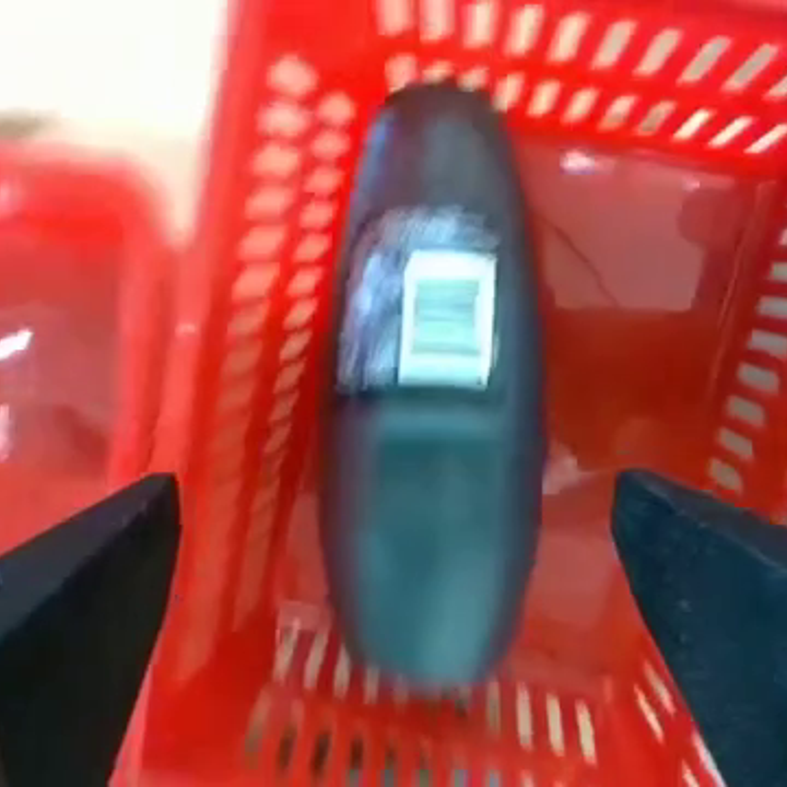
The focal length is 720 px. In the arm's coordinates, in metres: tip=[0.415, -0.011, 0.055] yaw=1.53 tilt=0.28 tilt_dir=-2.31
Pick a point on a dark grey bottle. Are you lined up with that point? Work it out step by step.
Dark grey bottle: at (429, 438)
Where the gripper would land: (428, 477)
Gap right in the picture ≈ 0.001 m
Gap up in the picture ≈ 0.006 m
Picture right, in the arm's axes = (cos(yaw), sin(yaw)) = (cos(1.53), sin(1.53)) = (0.041, 0.999)
Picture up, in the arm's axes = (-sin(yaw), cos(yaw)) = (-0.999, 0.041)
Move = gap right × picture right + gap up × picture up = 0.001 × (0.041, 0.999) + 0.006 × (-0.999, 0.041) = (-0.006, 0.001) m
Goal = tip + move = (0.415, -0.011) + (-0.006, 0.001) = (0.409, -0.010) m
Distance to move = √((-0.006)² + 0.001²) = 0.006 m
Lined up (within 0.02 m)? 0.006 < 0.02, so yes
